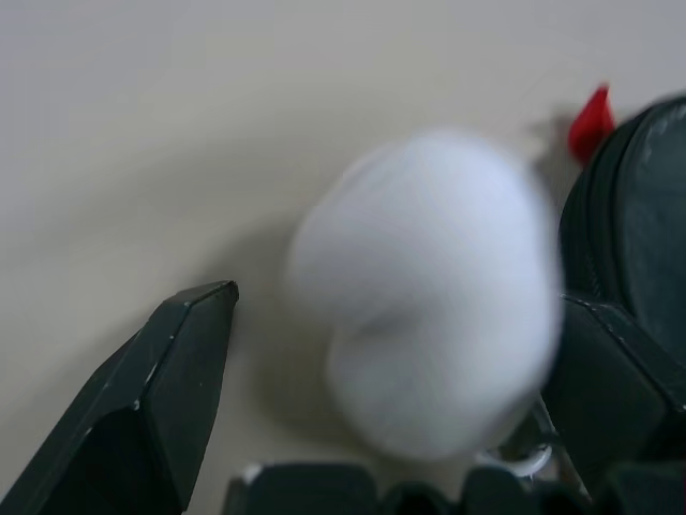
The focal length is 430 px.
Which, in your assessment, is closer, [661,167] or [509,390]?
[509,390]

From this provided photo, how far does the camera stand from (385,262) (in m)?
0.07

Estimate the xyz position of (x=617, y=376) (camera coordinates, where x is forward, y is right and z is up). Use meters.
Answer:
(0.066, 0.043, -0.019)

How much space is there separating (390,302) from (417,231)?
0.01 meters

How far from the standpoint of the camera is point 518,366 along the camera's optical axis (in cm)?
7.7

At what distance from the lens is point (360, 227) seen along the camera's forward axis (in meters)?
0.07

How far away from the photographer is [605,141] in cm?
12.7

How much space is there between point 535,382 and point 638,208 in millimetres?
67

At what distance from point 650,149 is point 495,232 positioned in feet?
0.27

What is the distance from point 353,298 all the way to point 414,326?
1.2 cm

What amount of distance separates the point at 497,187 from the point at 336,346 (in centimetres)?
4.3

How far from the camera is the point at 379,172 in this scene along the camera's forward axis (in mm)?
77

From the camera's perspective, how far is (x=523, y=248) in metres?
0.08

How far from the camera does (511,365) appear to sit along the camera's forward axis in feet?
0.25

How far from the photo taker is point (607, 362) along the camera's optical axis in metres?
0.07

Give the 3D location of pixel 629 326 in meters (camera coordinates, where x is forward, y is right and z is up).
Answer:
(0.071, 0.048, -0.012)

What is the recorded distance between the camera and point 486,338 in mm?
75

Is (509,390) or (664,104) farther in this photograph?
(664,104)

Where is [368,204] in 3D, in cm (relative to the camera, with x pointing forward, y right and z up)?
(7.6, 0.4, 0.9)

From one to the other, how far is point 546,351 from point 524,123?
11.1 centimetres

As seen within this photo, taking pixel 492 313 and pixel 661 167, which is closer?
pixel 492 313
